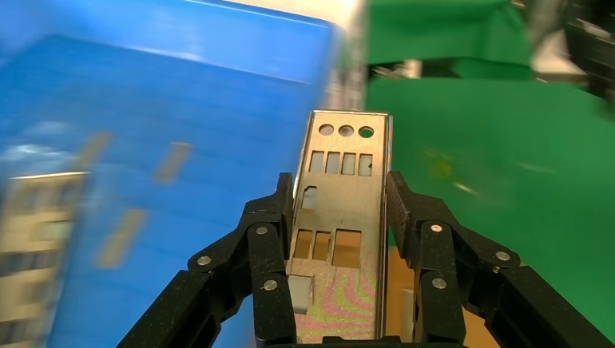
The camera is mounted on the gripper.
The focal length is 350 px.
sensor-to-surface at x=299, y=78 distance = 38.0 cm.
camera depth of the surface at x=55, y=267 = 23.9 cm.
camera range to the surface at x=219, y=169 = 30.0 cm.
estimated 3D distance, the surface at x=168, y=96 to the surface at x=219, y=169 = 11.6 cm.
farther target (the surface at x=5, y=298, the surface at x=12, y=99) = The surface at x=12, y=99.
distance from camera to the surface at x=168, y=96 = 35.8 cm.
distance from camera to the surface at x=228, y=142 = 32.0 cm.
